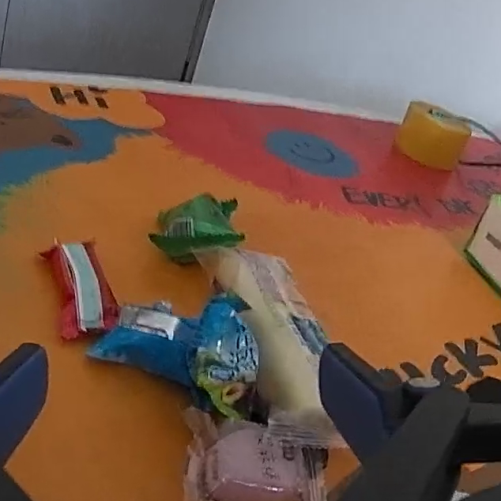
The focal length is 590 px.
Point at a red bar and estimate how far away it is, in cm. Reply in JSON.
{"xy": [77, 286], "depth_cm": 28.1}
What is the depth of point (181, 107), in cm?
55.1
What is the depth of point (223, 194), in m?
0.43
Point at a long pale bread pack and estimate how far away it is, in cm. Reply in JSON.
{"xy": [270, 318], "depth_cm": 27.0}
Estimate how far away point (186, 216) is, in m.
0.34
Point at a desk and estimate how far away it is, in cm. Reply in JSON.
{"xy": [2, 318], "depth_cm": 27.2}
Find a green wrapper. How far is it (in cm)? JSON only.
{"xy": [195, 228], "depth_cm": 32.9}
